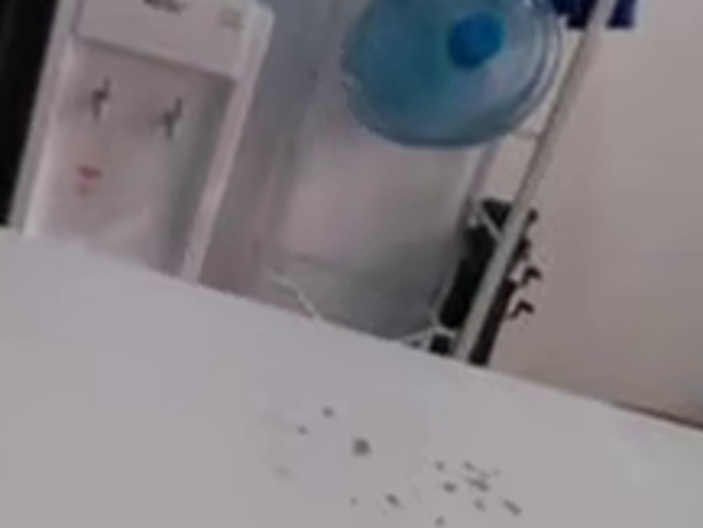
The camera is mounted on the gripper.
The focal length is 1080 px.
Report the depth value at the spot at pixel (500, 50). 143.9 centimetres.
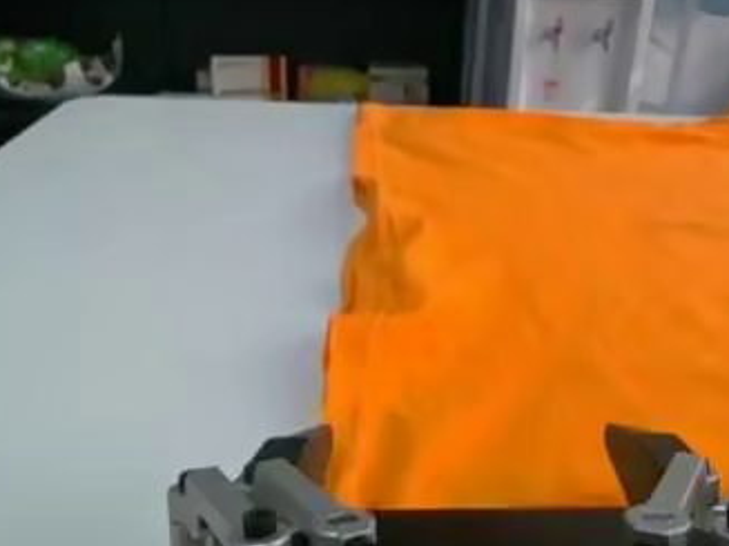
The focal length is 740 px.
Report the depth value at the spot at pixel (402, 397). 28.3 centimetres.
